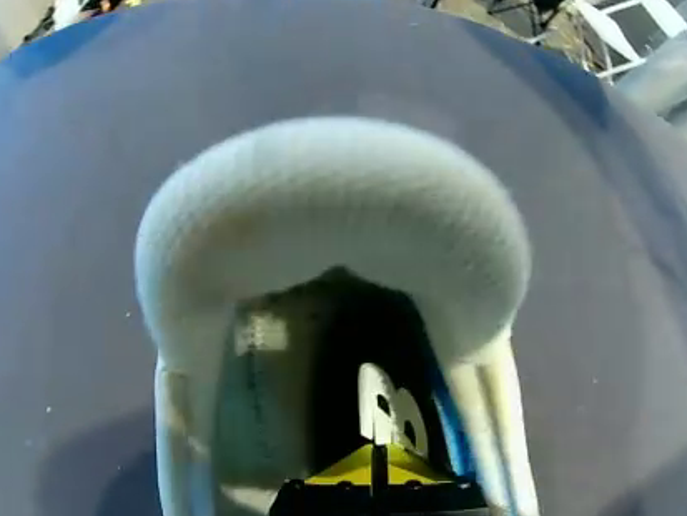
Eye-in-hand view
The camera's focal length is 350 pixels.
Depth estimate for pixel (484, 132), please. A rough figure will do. 19 centimetres
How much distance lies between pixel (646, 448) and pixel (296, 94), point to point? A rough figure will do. 31 centimetres
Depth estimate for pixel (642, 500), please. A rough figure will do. 12 centimetres
